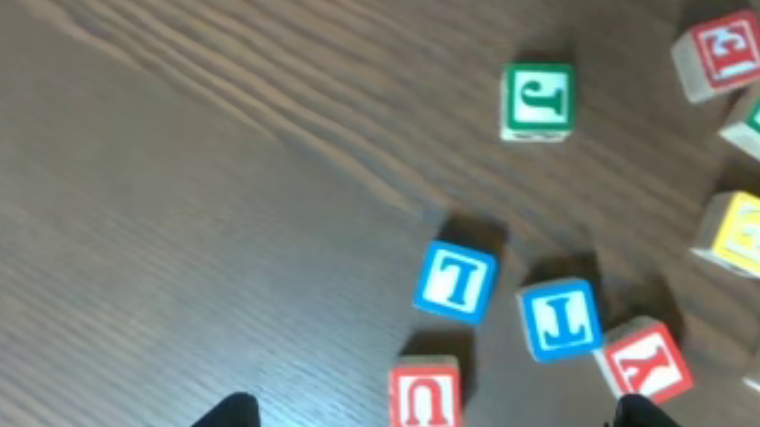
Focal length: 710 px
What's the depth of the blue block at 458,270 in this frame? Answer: About 31.1 centimetres from the camera.
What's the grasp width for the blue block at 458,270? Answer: I'd say 3.0 centimetres.
